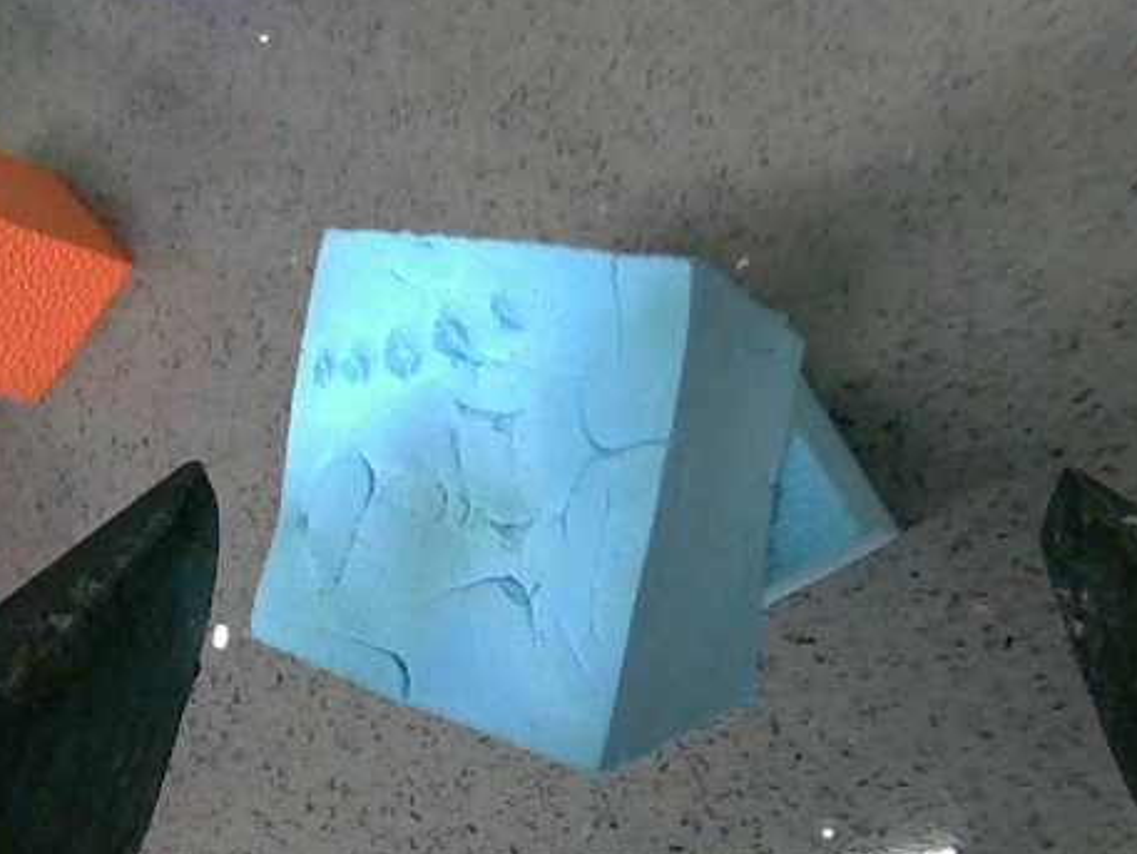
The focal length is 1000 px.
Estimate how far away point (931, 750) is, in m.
0.20
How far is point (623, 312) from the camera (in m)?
0.12
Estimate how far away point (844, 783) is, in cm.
21.0
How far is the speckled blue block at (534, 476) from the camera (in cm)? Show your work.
Actual size ≈ 6.0 cm
Endpoints: (488, 731), (576, 251)
Apparent size = √((576 − 488)² + (731 − 251)²) = 488 px
Depth = focal length × actual size / apparent size = 1000 × 6.0 / 488 = 12.3 cm
